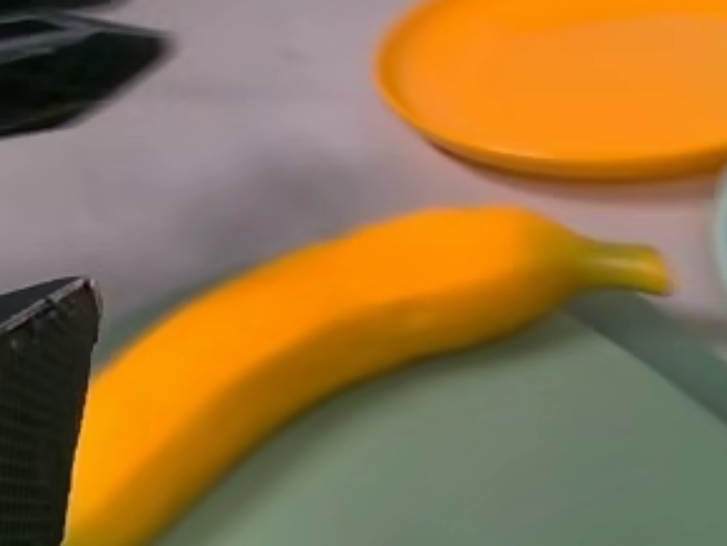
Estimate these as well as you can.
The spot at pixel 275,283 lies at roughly 26.1 cm from the camera.
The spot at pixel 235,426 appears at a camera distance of 23.8 cm.
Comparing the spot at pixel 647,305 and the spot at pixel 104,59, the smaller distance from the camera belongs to the spot at pixel 104,59.
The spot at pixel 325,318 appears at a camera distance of 25.2 cm.
